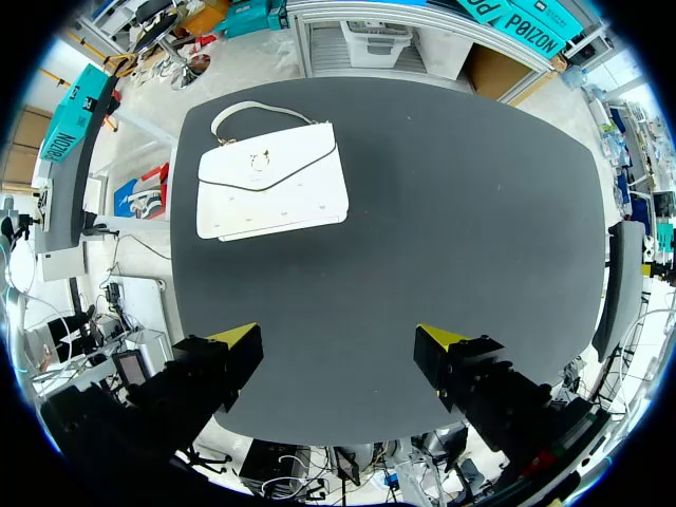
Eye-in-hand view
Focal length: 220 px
Would you say point (273, 392) sits under 700 mm away from the camera? Answer yes or no.

Yes.

What distance is point (319, 251) from the camera at? Reply in plain English.

The picture puts point (319, 251) at a depth of 318 mm.

Which object, point (300, 161) or point (314, 428), has more distance to the camera? Reply in plain English.

Comparing how far point (300, 161) and point (314, 428) are from the camera, the farther is point (314, 428).

